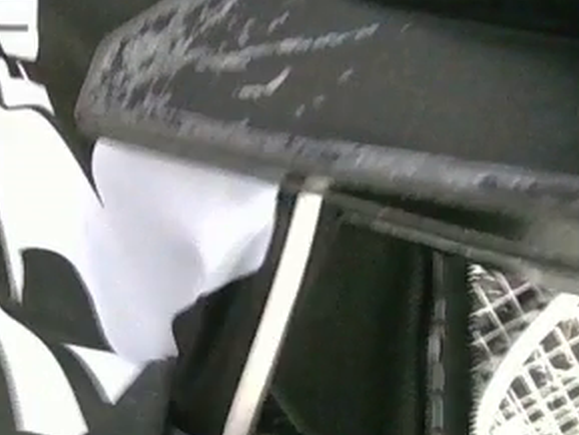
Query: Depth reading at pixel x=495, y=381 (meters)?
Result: 0.269 m.
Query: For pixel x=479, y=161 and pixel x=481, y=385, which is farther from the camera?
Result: Pixel x=481, y=385.
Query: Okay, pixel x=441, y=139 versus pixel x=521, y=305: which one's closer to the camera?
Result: Pixel x=441, y=139.
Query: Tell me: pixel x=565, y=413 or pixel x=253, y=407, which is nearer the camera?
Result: Pixel x=253, y=407.
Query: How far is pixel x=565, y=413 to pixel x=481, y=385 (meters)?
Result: 0.036 m.
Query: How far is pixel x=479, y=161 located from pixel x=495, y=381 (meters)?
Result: 0.205 m.
